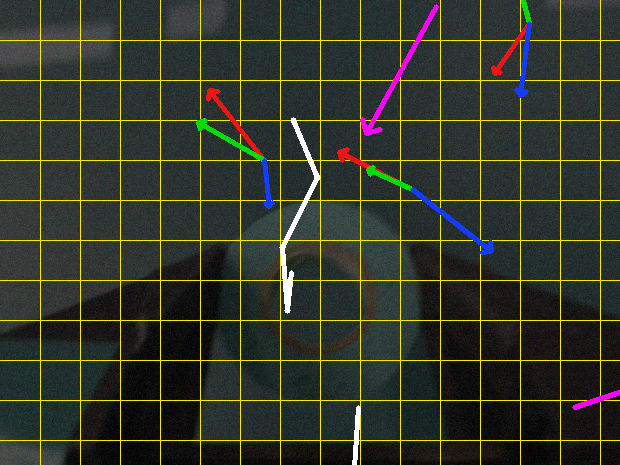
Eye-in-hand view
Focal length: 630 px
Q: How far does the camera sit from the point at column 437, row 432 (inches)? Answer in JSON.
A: {"answer_in": 8.6}
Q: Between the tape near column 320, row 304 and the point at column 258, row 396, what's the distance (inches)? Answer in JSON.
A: {"answer_in": 1.6}
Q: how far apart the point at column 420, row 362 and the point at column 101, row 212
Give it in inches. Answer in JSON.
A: {"answer_in": 5.5}
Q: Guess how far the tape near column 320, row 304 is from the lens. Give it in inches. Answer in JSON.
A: {"answer_in": 9.4}
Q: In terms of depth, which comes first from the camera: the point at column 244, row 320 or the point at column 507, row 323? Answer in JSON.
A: {"answer": "point at column 507, row 323"}
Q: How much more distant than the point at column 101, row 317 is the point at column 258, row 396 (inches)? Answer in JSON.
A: {"answer_in": 5.0}
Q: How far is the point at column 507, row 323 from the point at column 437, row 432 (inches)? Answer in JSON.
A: {"answer_in": 5.2}
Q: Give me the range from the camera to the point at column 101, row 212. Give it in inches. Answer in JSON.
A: {"answer_in": 10.2}
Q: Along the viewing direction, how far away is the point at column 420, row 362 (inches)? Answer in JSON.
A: {"answer_in": 8.9}
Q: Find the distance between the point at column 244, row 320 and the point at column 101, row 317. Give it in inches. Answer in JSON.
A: {"answer_in": 2.5}
